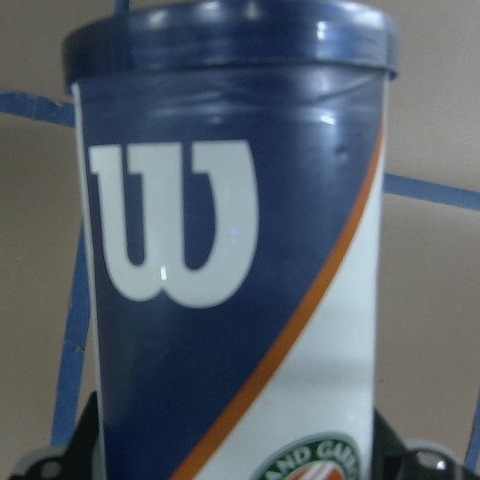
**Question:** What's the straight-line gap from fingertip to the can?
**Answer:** 113 millimetres

